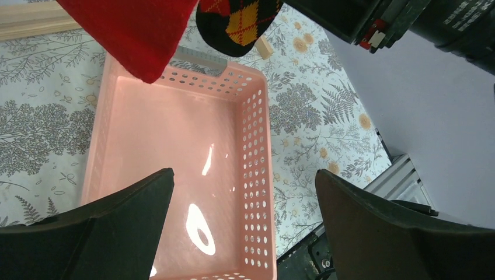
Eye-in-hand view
My fingers vs the pink basket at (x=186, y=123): how far apart, left to right? Report lengths in millimetres. 93 mm to the left
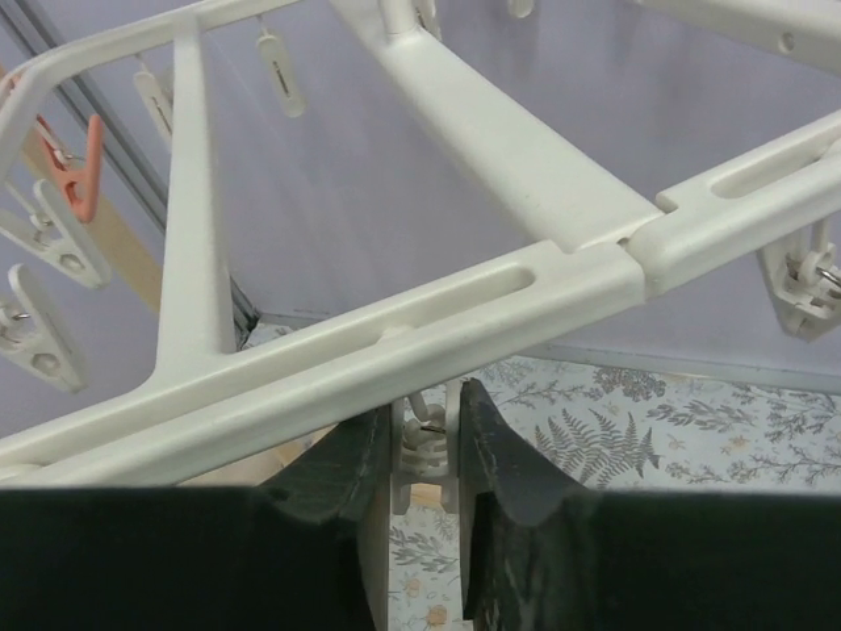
My fingers vs the white plastic clip at (x=818, y=295): how far apart, left to right? Report lengths in millimetres. 96 mm to the right
